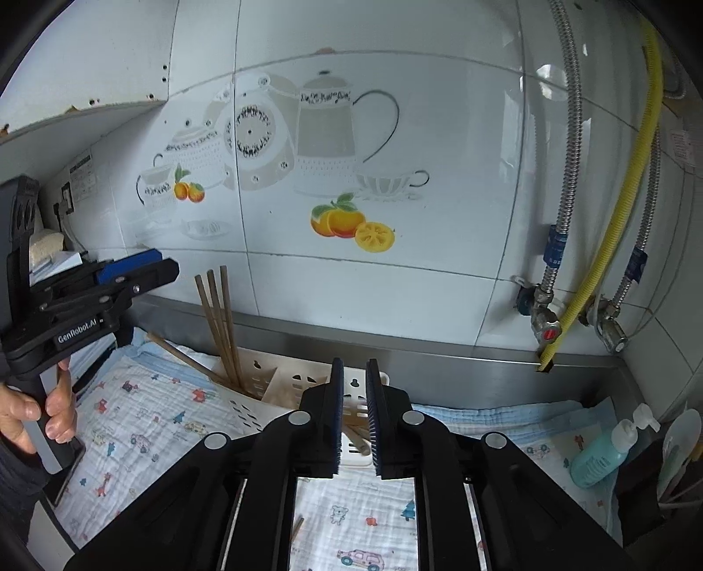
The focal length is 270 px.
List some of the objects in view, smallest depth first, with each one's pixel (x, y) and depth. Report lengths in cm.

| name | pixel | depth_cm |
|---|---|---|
| metal valve | [531, 300] | 28.3 |
| wooden chopstick | [226, 356] | 29.1 |
| white plastic basket | [276, 380] | 30.0 |

